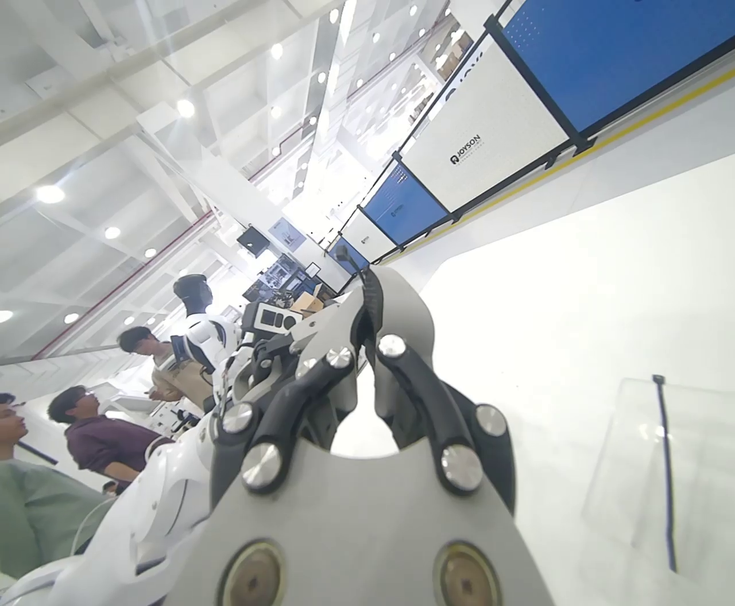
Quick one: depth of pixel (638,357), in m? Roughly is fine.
About 0.21 meters
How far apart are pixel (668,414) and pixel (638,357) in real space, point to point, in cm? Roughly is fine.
About 5 centimeters
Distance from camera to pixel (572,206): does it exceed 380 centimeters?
No
